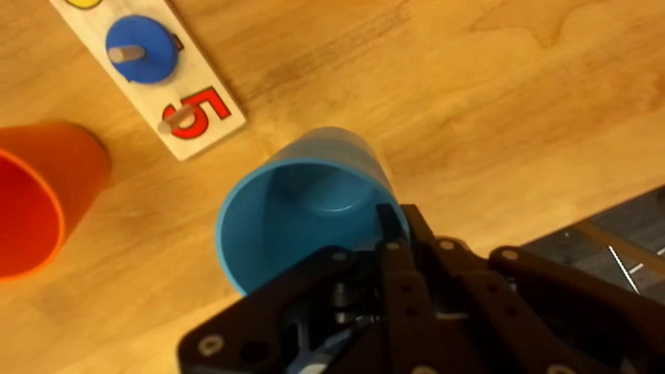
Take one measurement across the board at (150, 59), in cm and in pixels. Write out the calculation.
Actual size: about 5.5 cm
Endpoints: (117, 86), (186, 30)
Apparent size = sqrt((186 - 117)^2 + (86 - 30)^2) = 89 px
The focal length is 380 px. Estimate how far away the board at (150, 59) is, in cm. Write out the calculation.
Distance from the camera = focal length * actual size / apparent size = 380 * 5.5 / 89 = 23.5 cm
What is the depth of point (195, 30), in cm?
23.9
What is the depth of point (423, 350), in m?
0.074
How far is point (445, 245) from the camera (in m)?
0.129
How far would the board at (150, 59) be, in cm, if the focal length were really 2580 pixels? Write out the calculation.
Distance from the camera = focal length * actual size / apparent size = 2580 * 5.5 / 89 = 159.4 cm
